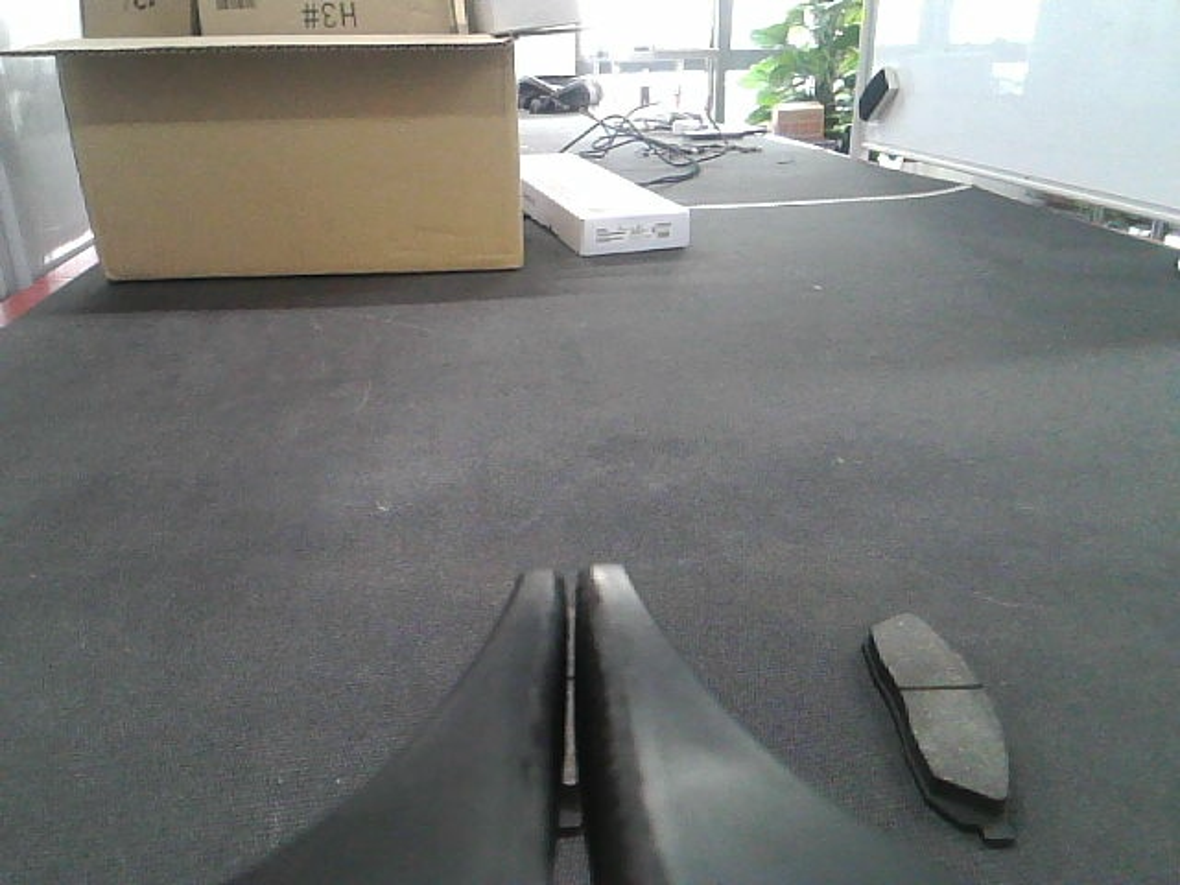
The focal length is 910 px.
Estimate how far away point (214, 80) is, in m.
0.93
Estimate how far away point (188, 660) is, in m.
0.40
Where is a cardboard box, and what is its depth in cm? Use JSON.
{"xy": [297, 155], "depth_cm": 97.4}
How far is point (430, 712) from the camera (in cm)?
36.7
